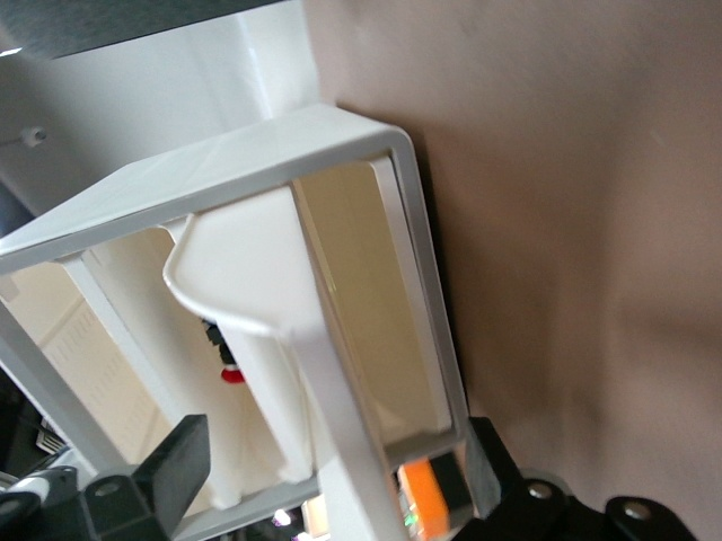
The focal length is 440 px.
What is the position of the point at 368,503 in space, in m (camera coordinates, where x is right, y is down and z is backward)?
(0.002, 0.093, -0.177)

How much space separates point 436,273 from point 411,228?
39 mm

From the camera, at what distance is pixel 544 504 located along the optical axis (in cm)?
9.9

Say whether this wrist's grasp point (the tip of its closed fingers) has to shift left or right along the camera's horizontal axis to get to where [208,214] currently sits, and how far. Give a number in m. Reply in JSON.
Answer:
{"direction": "left", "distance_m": 0.083}

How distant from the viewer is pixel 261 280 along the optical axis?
0.555ft

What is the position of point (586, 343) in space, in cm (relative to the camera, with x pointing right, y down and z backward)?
(8.0, 2.5, -15.7)

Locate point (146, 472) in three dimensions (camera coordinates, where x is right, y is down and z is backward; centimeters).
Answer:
(-5.8, 5.3, -11.5)

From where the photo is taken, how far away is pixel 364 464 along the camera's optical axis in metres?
0.17

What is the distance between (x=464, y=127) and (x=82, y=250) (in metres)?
0.23

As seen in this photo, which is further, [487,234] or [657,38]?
[487,234]

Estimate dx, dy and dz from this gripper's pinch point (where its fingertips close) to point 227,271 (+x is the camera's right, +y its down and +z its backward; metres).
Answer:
(-0.047, -0.064, -0.019)

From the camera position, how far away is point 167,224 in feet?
0.87

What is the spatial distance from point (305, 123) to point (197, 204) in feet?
0.59

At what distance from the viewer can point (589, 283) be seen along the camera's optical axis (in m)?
0.14

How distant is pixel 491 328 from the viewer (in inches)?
10.00

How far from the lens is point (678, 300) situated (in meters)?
0.11

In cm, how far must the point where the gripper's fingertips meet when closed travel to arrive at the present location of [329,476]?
24.0

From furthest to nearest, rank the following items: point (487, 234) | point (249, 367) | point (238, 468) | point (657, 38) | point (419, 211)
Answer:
point (238, 468) → point (249, 367) → point (419, 211) → point (487, 234) → point (657, 38)

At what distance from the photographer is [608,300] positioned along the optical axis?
5.37 inches

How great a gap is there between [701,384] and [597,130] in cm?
7.1

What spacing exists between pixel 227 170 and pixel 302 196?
5.3 cm

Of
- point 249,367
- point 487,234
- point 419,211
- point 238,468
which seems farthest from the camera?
point 238,468

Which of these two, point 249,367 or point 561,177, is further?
point 249,367

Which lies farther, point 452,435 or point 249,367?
point 452,435

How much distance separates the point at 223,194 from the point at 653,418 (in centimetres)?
23.3

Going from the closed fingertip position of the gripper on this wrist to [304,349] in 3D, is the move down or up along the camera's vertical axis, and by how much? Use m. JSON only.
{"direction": "up", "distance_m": 0.039}

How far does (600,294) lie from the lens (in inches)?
5.48
